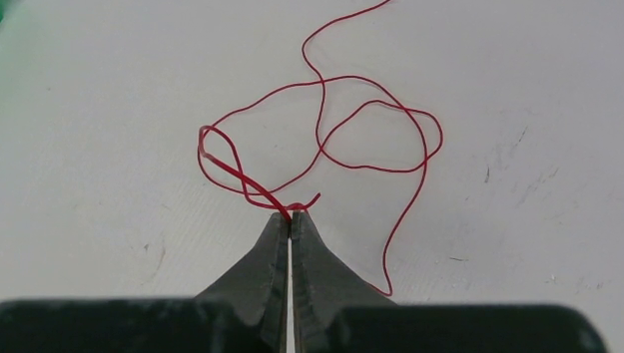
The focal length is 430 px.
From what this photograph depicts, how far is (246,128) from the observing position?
1.198 ft

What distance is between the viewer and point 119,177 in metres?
0.369

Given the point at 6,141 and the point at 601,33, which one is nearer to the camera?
the point at 601,33

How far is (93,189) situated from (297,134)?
185mm

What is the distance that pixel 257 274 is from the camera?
0.090 meters

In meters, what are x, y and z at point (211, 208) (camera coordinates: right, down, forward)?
(-0.084, 0.027, 0.354)

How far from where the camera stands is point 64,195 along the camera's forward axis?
0.371 meters

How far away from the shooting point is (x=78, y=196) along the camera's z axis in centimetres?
36.9

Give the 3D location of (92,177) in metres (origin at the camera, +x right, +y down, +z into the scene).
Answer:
(-0.194, 0.001, 0.372)

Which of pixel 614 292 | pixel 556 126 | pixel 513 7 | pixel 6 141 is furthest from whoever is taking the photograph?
pixel 6 141

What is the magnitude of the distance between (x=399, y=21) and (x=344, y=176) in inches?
5.64

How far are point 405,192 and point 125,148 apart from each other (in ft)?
0.800

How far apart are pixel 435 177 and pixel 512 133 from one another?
0.069 meters

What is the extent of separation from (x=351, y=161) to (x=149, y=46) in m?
0.218

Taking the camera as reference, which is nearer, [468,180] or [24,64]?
[468,180]

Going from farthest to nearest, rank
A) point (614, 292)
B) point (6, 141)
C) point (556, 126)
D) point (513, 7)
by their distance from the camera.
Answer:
1. point (6, 141)
2. point (513, 7)
3. point (556, 126)
4. point (614, 292)

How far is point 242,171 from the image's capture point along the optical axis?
0.357 meters

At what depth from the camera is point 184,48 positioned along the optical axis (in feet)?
1.274

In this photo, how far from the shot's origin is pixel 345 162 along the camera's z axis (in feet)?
1.146

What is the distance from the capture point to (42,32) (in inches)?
16.15

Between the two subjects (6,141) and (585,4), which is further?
(6,141)

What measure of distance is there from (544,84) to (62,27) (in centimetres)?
44.0

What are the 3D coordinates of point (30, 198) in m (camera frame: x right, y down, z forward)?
(-0.253, 0.020, 0.374)
